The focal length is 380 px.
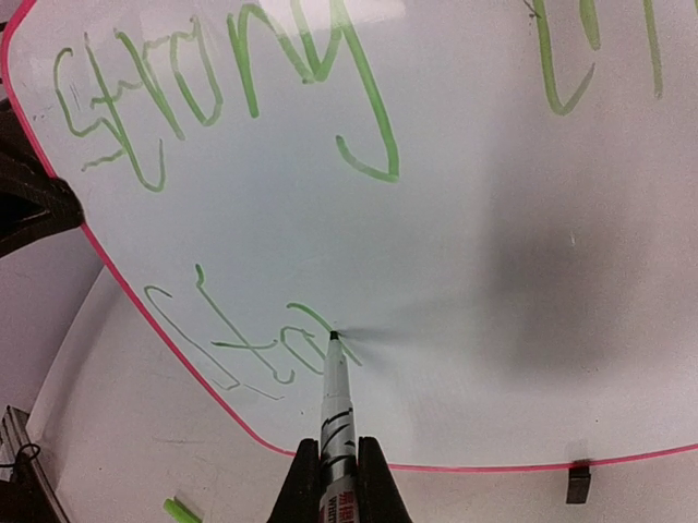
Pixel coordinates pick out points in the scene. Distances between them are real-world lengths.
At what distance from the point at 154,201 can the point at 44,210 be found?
7.2 cm

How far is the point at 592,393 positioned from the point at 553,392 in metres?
0.020

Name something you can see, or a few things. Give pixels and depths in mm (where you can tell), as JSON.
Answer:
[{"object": "cap", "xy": [180, 510]}, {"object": "white marker", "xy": [333, 403], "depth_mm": 108}]

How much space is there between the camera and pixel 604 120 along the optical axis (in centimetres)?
7.2

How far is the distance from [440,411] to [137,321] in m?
0.405

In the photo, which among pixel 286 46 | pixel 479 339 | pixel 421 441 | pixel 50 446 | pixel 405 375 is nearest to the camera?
pixel 286 46

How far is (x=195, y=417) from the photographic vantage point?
32.0 centimetres

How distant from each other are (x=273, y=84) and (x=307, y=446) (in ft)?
0.303

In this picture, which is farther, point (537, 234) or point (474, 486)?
point (474, 486)

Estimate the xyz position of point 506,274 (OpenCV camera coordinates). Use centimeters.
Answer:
(5.1, 0.3, 10.9)

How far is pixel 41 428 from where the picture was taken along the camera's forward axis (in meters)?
0.414

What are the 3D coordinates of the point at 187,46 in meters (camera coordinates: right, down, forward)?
(-0.043, -0.060, 0.087)

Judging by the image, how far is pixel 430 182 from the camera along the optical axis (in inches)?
3.82

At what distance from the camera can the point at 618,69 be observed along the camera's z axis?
2.46 inches

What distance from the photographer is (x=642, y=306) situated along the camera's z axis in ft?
0.330

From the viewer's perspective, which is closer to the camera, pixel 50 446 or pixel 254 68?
pixel 254 68

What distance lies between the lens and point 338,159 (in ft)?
0.328

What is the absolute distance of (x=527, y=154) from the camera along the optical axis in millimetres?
84
